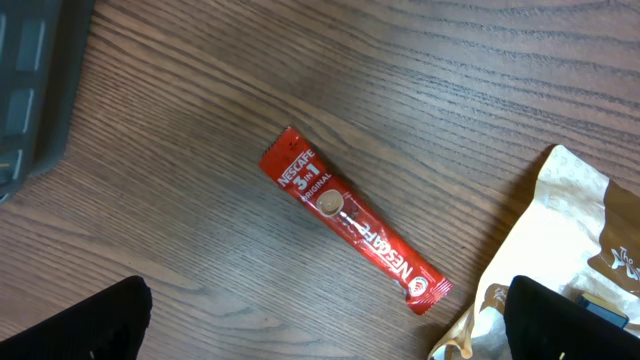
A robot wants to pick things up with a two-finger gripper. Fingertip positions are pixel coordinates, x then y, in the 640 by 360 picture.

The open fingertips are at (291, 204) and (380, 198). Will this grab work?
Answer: No

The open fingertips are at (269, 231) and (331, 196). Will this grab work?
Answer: No

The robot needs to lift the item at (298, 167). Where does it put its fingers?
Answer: [[335, 247], [388, 200]]

